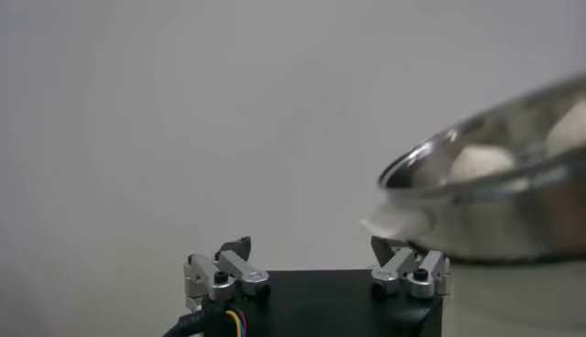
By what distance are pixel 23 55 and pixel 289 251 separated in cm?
66.0

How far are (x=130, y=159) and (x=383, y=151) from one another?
0.525 metres

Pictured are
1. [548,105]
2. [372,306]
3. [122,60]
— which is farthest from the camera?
[122,60]

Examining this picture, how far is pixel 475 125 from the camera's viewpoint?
44.1 centimetres

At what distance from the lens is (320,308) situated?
5.60 inches

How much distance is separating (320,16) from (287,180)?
1.126 ft

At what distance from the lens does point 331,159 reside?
2.083 ft

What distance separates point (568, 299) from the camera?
21.4 cm

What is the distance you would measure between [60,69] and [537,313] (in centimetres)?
81.1

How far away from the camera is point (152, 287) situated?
62.9cm

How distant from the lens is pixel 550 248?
20.6 cm

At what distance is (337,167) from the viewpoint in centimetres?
63.7

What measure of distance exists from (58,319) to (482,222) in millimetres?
799

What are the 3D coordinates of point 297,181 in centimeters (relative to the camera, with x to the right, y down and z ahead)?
(0.3, 2.2, 63.3)

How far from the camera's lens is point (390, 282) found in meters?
0.154

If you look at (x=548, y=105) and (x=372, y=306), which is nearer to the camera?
(x=372, y=306)

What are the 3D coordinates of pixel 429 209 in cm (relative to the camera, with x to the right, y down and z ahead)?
(11.7, 3.3, 26.3)

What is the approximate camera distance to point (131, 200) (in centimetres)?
61.6

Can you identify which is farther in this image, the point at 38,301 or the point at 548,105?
the point at 38,301

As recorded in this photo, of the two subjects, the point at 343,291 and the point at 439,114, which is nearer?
the point at 343,291

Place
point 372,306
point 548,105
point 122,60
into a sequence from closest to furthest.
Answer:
point 372,306, point 548,105, point 122,60

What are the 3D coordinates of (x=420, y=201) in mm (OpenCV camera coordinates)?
(112, 27, 268)

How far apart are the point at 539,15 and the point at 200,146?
0.766 meters
